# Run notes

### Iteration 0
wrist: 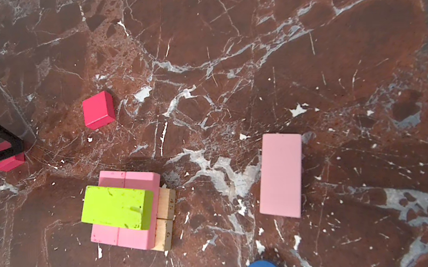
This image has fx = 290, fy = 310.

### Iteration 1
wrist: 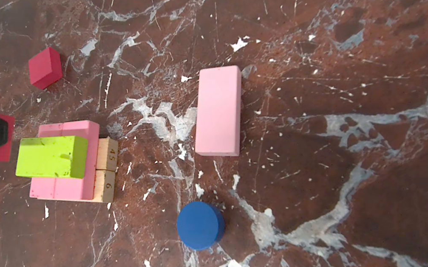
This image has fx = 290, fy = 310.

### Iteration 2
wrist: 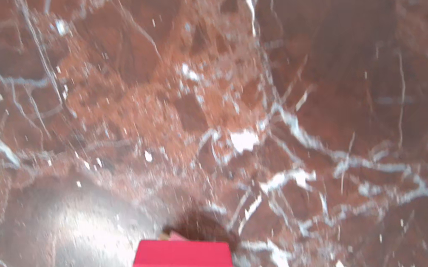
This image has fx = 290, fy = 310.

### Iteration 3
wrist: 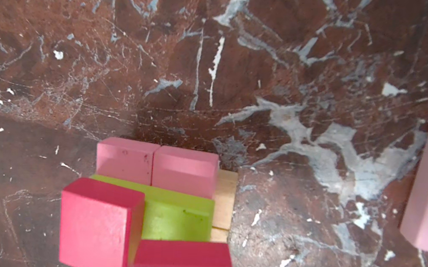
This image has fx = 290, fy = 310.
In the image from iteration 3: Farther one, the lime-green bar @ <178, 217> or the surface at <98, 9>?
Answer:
Of the lime-green bar @ <178, 217> and the surface at <98, 9>, the one with the larger depth is the surface at <98, 9>.
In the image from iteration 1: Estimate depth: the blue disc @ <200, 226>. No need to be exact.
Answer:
The distance from the camera to the blue disc @ <200, 226> comes out to 8 inches.
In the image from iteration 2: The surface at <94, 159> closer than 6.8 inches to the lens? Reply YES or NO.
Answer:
NO.
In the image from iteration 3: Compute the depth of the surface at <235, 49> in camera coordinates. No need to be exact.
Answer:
Looking through the camera, the surface at <235, 49> is about 6 inches away.
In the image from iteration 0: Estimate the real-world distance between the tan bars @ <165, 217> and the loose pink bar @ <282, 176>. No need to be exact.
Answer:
From the tan bars @ <165, 217> to the loose pink bar @ <282, 176> it is 4 inches.
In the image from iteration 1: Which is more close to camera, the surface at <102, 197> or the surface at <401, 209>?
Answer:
For the surface at <102, 197> versus the surface at <401, 209>, closer to the camera is the surface at <401, 209>.
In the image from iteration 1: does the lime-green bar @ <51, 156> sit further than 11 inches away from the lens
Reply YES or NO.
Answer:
NO.
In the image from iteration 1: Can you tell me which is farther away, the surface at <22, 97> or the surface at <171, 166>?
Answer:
Given the surface at <22, 97> and the surface at <171, 166>, the farther one from the lens is the surface at <22, 97>.
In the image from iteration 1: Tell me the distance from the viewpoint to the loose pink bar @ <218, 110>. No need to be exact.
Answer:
The camera is separated from the loose pink bar @ <218, 110> by 8 inches.
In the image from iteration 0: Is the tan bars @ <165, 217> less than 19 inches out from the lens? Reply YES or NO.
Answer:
YES.
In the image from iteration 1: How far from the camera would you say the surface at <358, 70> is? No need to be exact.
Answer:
The surface at <358, 70> sits 8 inches from the camera.
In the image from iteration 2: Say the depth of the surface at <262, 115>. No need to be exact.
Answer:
The depth of the surface at <262, 115> is 9 inches.
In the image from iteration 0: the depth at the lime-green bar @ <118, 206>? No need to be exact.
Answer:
Looking through the camera, the lime-green bar @ <118, 206> is about 9 inches away.
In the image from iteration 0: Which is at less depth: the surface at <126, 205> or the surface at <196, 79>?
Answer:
Looking at the surface at <126, 205> and the surface at <196, 79>, the camera sits closer to the surface at <126, 205>.
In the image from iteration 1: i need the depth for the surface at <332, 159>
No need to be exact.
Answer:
By my estimate, the surface at <332, 159> is 8 inches from the camera.
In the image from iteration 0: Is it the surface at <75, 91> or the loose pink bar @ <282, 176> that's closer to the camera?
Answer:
The surface at <75, 91> and the loose pink bar @ <282, 176> differ in depth, and the closer of them is the loose pink bar @ <282, 176>.
